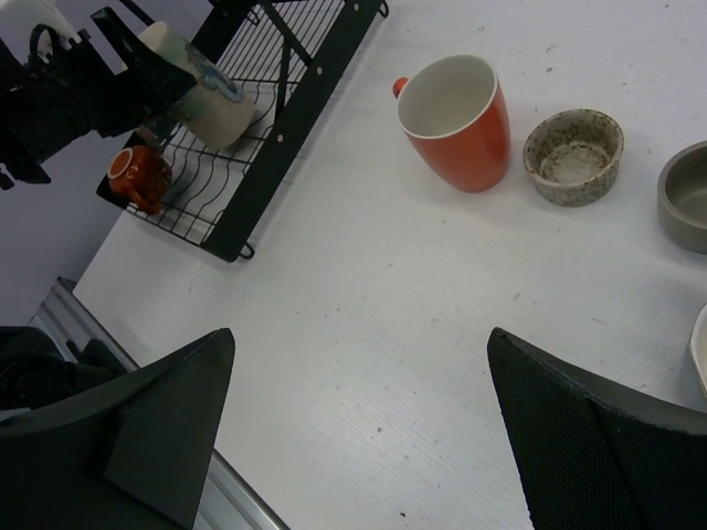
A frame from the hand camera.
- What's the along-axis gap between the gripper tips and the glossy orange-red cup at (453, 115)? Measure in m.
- approximately 0.265 m
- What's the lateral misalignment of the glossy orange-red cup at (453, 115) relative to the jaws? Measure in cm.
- right: 8.0 cm
